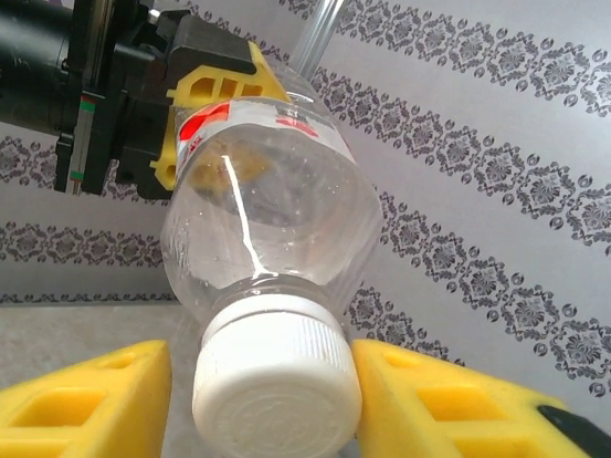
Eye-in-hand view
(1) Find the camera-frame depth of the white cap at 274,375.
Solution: About 7.3 centimeters
